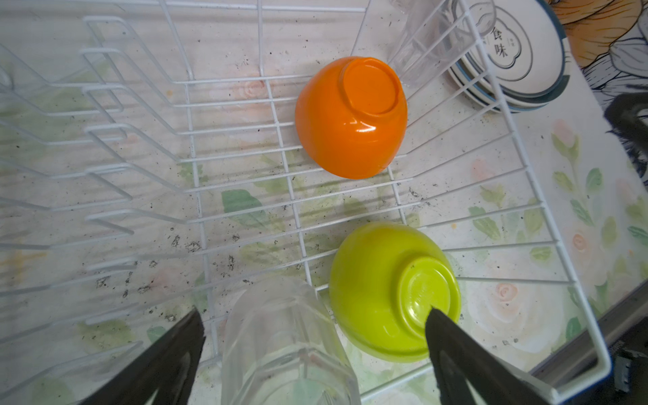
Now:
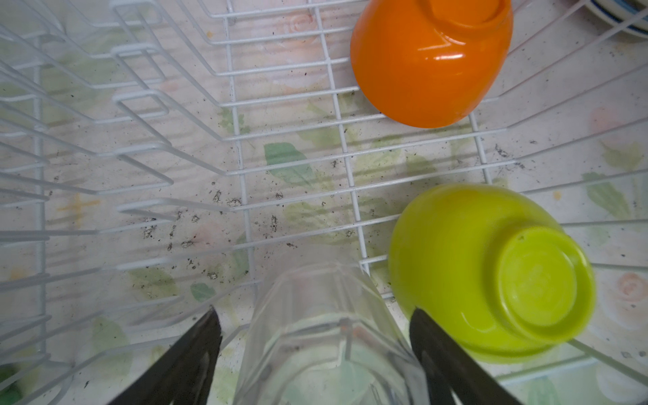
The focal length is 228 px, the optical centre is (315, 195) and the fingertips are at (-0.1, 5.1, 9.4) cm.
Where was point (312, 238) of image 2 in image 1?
[266, 274]
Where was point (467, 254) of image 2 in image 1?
[380, 280]
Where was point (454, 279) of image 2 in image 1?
[373, 300]
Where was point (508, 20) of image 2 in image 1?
[402, 109]
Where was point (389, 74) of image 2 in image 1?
[324, 142]
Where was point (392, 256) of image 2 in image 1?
[332, 284]
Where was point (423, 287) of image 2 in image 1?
[354, 308]
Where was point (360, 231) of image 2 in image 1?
[306, 265]
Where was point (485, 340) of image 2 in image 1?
[395, 344]
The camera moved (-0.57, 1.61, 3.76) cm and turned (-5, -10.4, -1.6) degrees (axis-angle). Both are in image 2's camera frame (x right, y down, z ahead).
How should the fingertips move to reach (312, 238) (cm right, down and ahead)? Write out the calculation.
Match in image 1: (266, 274)
Lens distortion: small, but non-square pixels can throw off triangulation
Estimated depth ≈ 19.0 cm
Right of the camera ≈ -0.3 cm
Down from the camera ≈ 3.4 cm
From the fingertips = (right, down, depth) − fingertips = (-0.3, 3.4, 19.0) − (-0.1, 5.1, 9.4) = (-0.2, -1.7, 9.6) cm
Between the fingers? no
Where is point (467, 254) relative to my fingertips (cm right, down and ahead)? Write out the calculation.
Match in image 1: (380, 280)
Lens distortion: small
With the camera's turn undone = (380, 280) rotated by (5, 10.4, 1.6) degrees = (423, 265)
Shift in x = 423 − 467 = -44 px
Pixels from centre = 423 − 315 = 108 px
Depth = (focal length × move right − pixels from centre × move ahead) ÷ shift = (228 × (-0.57) − 108 × 3.76) ÷ (-44) = (-129.96 − 406.08) ÷ (-44) = -536.04 ÷ (-44) = 12.2 cm
Right of the camera ≈ 8.2 cm
Down from the camera ≈ 3.0 cm
From the fingertips = (right, down, depth) − fingertips = (8.2, 3.0, 12.2) − (-0.1, 5.1, 9.4) = (8.3, -2.1, 2.8) cm
Between the fingers? no
